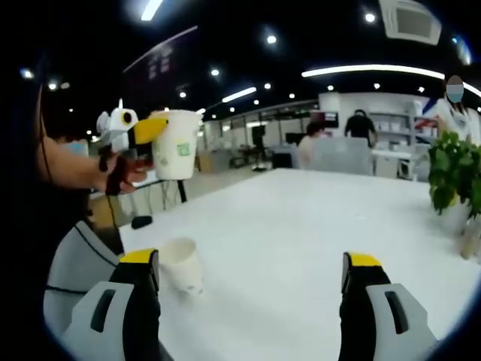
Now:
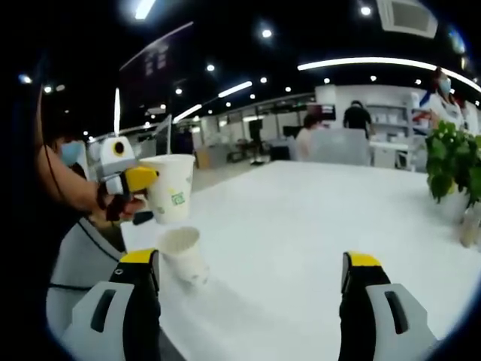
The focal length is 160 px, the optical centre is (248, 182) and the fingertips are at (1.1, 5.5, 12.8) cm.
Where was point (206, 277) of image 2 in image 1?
[201, 288]
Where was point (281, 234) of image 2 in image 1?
[280, 243]
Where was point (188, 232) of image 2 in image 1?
[184, 243]
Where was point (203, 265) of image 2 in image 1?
[200, 276]
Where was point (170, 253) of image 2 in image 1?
[167, 262]
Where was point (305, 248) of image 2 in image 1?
[304, 257]
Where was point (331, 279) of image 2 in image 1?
[330, 284]
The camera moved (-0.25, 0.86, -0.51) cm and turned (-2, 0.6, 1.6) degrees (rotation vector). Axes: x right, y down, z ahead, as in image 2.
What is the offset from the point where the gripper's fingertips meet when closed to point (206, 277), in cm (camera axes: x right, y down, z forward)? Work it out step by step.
Same point in image 1: (201, 288)
Lens distortion: too large to triangulate
Depth by eye ~ 23.6 cm
Right of the camera ~ -7.3 cm
Down from the camera ~ 16.5 cm
From the fingertips = (right, down, depth) - fingertips = (-7.3, 16.5, 23.6) - (1.1, 5.5, 12.8) = (-8.4, 11.0, 10.8) cm
If I closed now, would that point be between the fingertips? no
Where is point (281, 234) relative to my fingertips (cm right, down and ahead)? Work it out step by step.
Same point in image 1: (280, 243)
Lens distortion: small
With the camera's turn undone = (280, 243) rotated by (2, -0.6, -1.6) degrees = (279, 236)
Disparity in x = 279 - 281 = -2 px, too small to triangulate
Depth by eye ~ 37.8 cm
Right of the camera ~ 8.2 cm
Down from the camera ~ 12.8 cm
From the fingertips = (right, down, depth) - fingertips = (8.2, 12.8, 37.8) - (1.1, 5.5, 12.8) = (7.1, 7.3, 25.0) cm
If I closed now, would that point be between the fingertips? no
